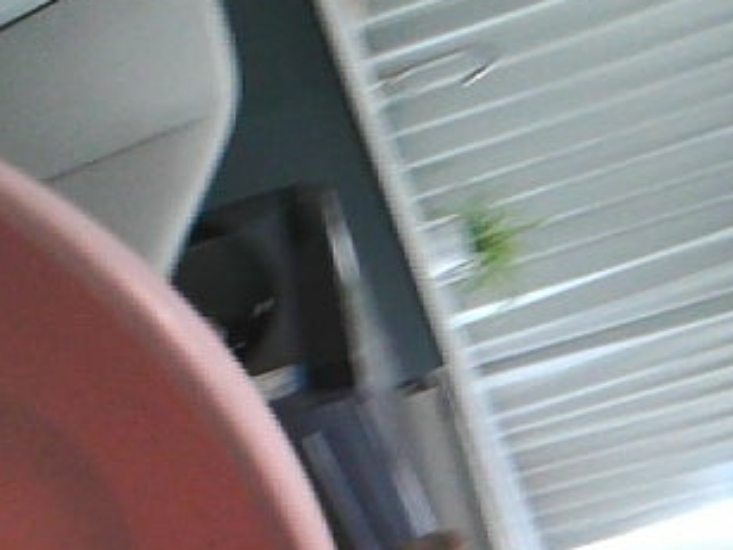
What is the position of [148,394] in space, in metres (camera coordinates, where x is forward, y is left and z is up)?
(0.141, 0.027, -0.014)

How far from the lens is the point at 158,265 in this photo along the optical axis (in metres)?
1.04

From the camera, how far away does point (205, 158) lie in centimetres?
106.8

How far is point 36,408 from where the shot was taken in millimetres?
153

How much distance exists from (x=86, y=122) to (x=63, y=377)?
2.978 ft

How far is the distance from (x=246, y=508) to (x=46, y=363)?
0.03 m

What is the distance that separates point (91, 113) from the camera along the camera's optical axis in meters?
1.02

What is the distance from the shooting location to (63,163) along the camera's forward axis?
1022 millimetres

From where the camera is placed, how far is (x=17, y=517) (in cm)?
15.9

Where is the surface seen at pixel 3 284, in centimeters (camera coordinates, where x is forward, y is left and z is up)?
(13.9, 4.3, -0.1)

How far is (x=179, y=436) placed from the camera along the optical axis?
143 millimetres

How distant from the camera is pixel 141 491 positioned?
15.3 cm

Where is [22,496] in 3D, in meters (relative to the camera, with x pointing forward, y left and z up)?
(0.158, 0.047, -0.030)

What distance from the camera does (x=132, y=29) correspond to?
3.336ft
